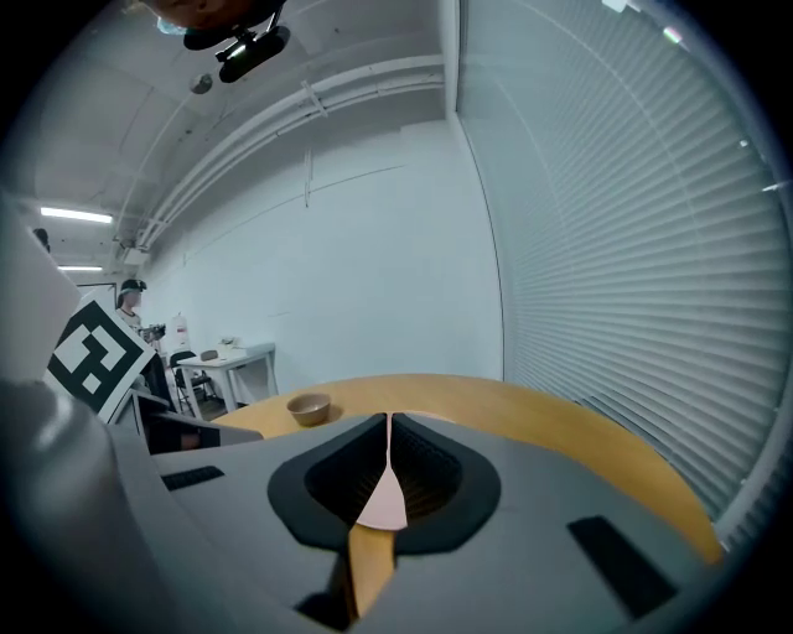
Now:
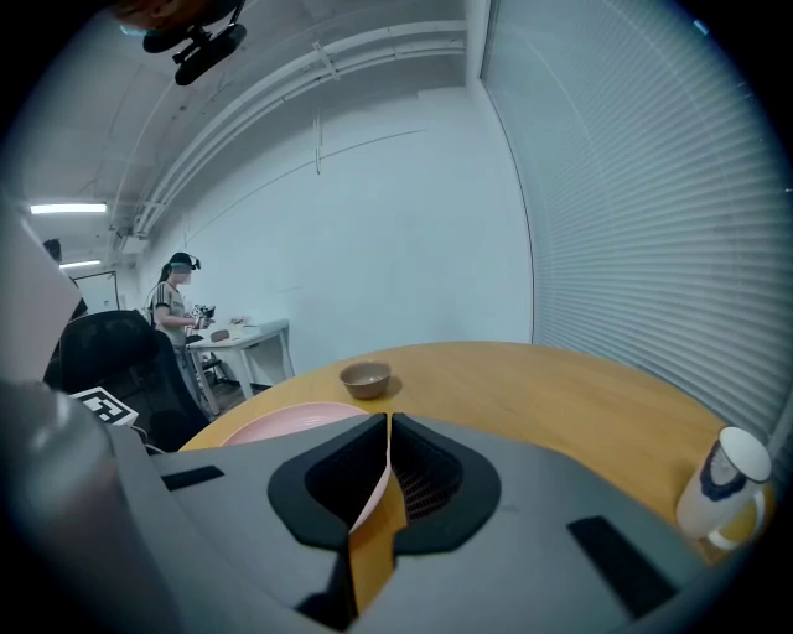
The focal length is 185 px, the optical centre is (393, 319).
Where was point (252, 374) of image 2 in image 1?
[239, 393]
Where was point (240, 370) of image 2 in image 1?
[226, 389]
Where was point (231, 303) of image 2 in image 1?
[222, 324]
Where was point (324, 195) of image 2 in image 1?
[311, 227]
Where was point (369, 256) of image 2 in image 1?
[350, 287]
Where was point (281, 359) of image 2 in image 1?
[267, 381]
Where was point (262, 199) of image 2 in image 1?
[256, 227]
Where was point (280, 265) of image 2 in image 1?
[269, 291]
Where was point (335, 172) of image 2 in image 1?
[322, 206]
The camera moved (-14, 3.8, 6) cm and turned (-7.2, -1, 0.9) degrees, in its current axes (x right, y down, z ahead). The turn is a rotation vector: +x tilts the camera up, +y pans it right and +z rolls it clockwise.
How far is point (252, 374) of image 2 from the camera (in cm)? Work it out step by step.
Same point in image 1: (239, 393)
Lens distortion: too large to triangulate
Depth ~ 173.2 cm
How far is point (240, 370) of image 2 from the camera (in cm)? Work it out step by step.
Same point in image 1: (226, 389)
Lens distortion: too large to triangulate
Depth ~ 107.9 cm
